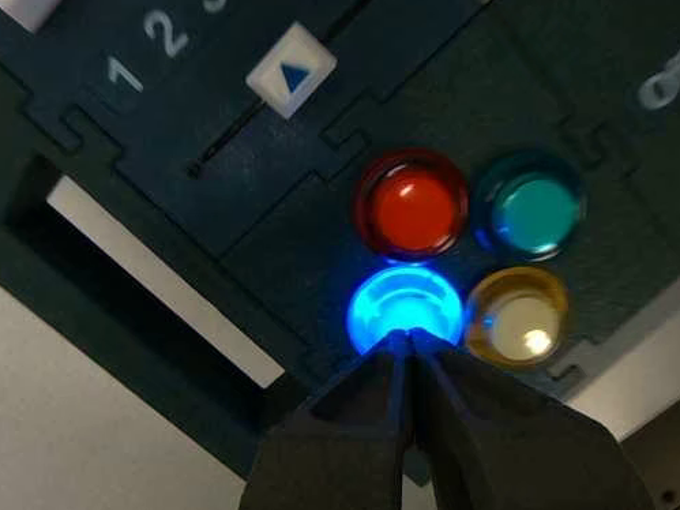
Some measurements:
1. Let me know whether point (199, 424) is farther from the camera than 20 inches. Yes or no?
no
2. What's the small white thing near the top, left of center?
It's a white slider knob with a blue triangle on it, sitting on a dark slot.
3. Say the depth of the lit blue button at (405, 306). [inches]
6.4 inches
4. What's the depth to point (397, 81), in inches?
6.0 inches
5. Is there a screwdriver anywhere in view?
No, there's no screwdriver in view.
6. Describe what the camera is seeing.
A dark gripper is over a dark panel with a cluster of four round colored buttons, one of them glowing blue, plus a white slider with a blue triangle and some printed numbers.
